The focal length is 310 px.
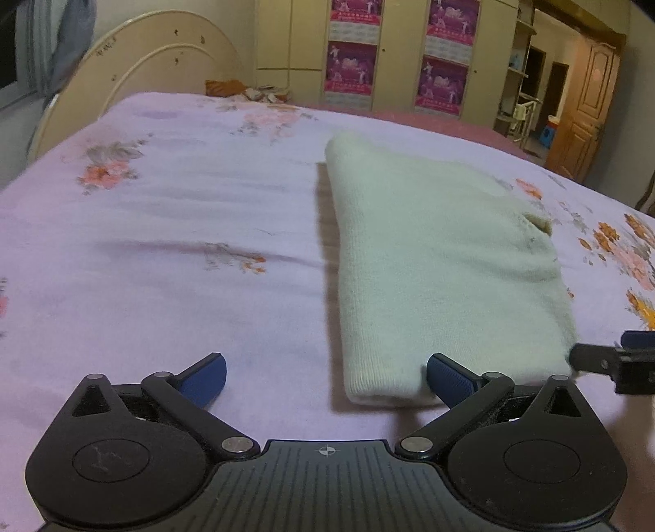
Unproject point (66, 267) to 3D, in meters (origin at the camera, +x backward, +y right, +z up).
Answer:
(-0.232, -0.274, 0.020)

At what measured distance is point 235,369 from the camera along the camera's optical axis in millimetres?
200

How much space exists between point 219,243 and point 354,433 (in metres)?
0.207

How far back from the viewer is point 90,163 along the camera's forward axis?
0.341 m

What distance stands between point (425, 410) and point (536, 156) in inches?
197.93

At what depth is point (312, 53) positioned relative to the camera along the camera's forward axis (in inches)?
75.29

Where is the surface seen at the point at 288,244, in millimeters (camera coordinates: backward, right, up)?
(-291, -38, 40)

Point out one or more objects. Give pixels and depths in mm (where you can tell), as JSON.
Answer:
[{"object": "cream arched headboard", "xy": [163, 70], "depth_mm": 1009}, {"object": "lilac floral bedsheet", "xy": [184, 229], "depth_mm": 287}, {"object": "pale cream knitted garment", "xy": [442, 254]}]

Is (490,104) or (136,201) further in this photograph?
(490,104)

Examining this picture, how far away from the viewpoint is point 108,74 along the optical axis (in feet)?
2.290

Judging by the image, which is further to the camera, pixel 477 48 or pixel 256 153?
pixel 477 48

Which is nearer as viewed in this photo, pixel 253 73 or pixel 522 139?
pixel 253 73

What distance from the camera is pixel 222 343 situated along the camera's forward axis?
0.212 meters

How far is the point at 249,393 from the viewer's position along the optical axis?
0.189m

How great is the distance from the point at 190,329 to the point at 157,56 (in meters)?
1.437

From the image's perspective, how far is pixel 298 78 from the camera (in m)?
2.078

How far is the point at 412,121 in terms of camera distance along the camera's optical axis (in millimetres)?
1644

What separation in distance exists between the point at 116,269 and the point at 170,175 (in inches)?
6.78
